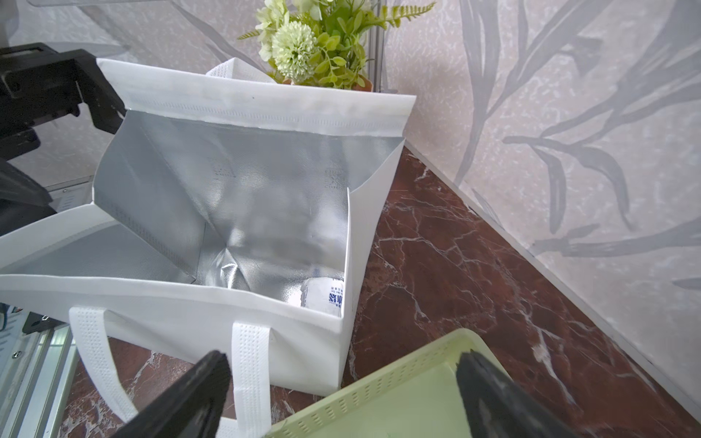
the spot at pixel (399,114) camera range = 0.180 metres
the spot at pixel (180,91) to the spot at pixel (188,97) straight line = 0.006 metres
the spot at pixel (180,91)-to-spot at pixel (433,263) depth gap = 0.259 metres
